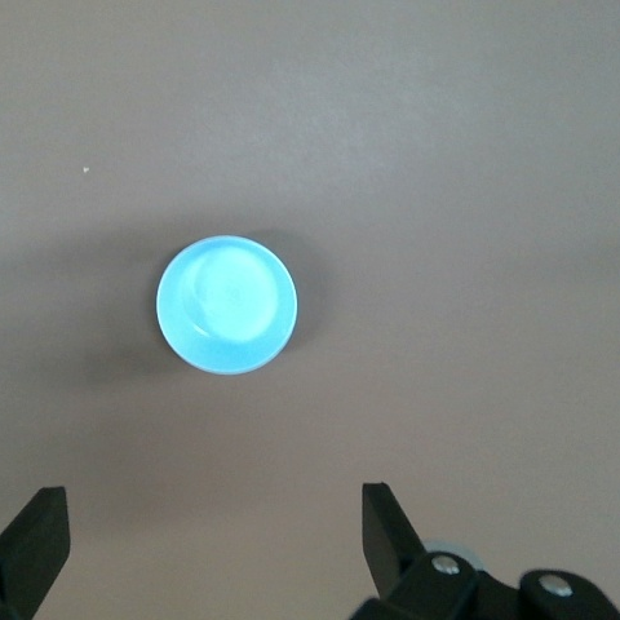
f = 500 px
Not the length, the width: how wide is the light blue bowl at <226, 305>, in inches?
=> Just about 4.9in.
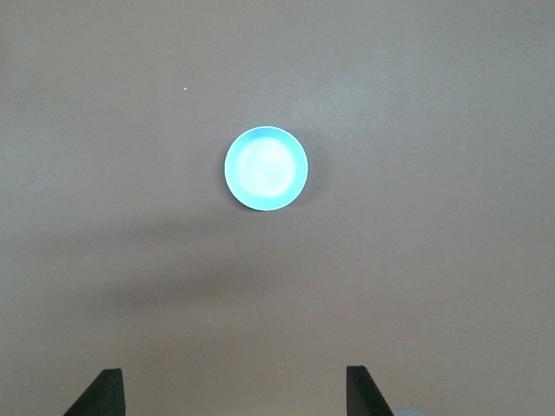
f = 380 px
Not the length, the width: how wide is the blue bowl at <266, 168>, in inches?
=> Just about 4.9in.
